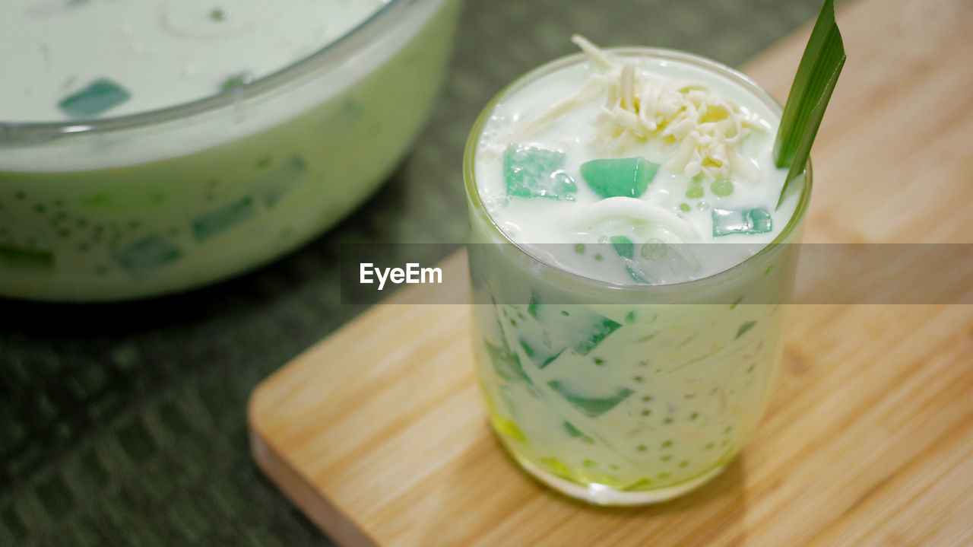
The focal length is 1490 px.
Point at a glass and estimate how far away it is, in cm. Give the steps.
Position in the image: (624, 352)
Opposite edges: (472, 251), (748, 434)
Span in pixels = sqrt((748 - 472)**2 + (434 - 251)**2) = 331 px
Physical span ~ 7.6 cm
Distance from the camera = focal length * physical span / span in pixels = 1490 * 7.6 / 331 = 34.2 cm
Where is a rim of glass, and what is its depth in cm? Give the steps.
Position in the image: (629, 52)
Opposite edges: (466, 143), (810, 190)
Span in pixels = sqrt((810 - 466)**2 + (190 - 143)**2) = 347 px
Physical span ~ 8.2 cm
Distance from the camera = focal length * physical span / span in pixels = 1490 * 8.2 / 347 = 35.2 cm
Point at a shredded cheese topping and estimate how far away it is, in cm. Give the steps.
Position in the image: (660, 118)
Opposite edges: (563, 98), (754, 163)
Span in pixels = sqrt((754 - 563)**2 + (163 - 98)**2) = 202 px
Physical span ~ 4.6 cm
Distance from the camera = focal length * physical span / span in pixels = 1490 * 4.6 / 202 = 33.9 cm
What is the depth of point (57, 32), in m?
0.442
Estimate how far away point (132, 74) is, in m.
0.431
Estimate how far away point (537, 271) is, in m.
0.321
